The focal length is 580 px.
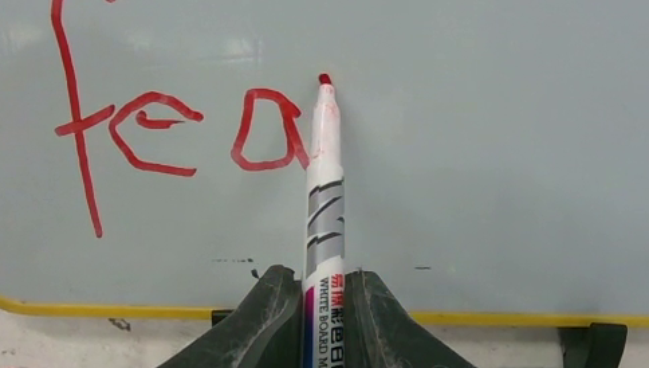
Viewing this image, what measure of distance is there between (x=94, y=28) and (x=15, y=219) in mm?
77

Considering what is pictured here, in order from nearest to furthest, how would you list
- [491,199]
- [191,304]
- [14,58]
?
1. [14,58]
2. [491,199]
3. [191,304]

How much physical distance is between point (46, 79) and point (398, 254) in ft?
0.413

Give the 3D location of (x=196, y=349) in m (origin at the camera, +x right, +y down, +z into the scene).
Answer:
(-0.019, 0.025, 0.088)

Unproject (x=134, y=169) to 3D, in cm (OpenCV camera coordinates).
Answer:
(-6.1, -0.4, 18.8)

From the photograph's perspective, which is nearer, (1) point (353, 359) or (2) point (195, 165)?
(1) point (353, 359)

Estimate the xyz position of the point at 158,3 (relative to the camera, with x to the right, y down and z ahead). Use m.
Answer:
(-0.045, -0.049, 0.161)

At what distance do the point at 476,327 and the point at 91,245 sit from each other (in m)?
0.157

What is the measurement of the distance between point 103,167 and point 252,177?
4.7 cm

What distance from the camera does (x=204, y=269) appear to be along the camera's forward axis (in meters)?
0.211

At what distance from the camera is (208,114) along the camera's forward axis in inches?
6.97

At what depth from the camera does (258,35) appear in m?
0.164

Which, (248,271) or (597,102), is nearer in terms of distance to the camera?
(597,102)

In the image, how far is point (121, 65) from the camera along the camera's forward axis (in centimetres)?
16.9

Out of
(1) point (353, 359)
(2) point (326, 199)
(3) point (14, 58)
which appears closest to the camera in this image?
(1) point (353, 359)

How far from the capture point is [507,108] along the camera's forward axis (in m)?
0.175

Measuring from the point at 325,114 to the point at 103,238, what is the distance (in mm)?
97

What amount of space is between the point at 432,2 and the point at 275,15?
4.3cm

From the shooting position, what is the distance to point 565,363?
235 millimetres

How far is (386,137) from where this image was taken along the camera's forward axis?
18.1cm

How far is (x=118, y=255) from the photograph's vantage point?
207mm

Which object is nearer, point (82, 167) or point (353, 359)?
point (353, 359)

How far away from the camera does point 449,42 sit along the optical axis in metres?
0.164
